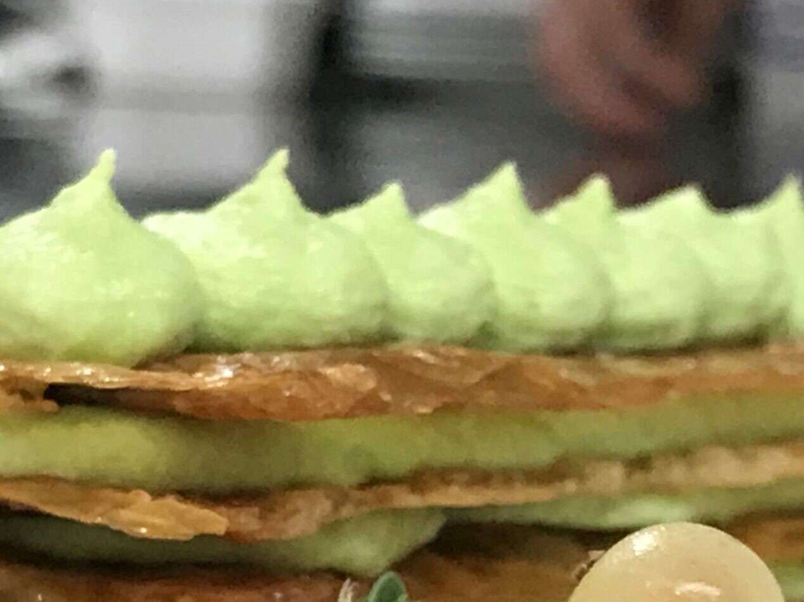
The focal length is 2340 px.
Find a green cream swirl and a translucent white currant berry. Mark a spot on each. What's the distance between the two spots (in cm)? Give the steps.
Green cream swirl: at (276, 270), depth ≈ 12.9 cm
Translucent white currant berry: at (678, 591), depth ≈ 11.1 cm
Difference in the image plane ≈ 2.7 cm
Depth difference = 12.9 - 11.1 = 1.8 cm
Straight-line distance = sqrt(difference in the image plane^2 + depth difference^2) = sqrt(2.7^2 + 1.8^2) = 3.2 cm
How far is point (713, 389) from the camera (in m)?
0.144
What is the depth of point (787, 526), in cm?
15.1
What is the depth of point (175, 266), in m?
0.125
